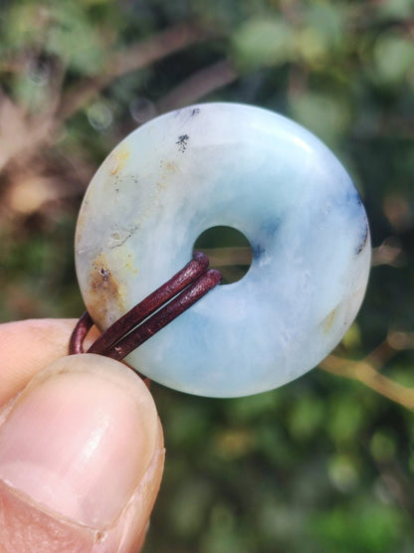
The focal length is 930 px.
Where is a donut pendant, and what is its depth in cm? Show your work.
Position in the image: (247, 201)
Endpoints: (123, 141), (328, 350)
Span in the image = √((328 − 123)² + (350 − 141)²) = 293 px
Real span ≈ 3.0 cm
Depth = focal length × real span / span in the image = 930 × 3.0 / 293 = 9.5 cm
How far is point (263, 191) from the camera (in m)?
0.094
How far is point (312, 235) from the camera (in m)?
0.094
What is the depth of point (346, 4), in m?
0.141
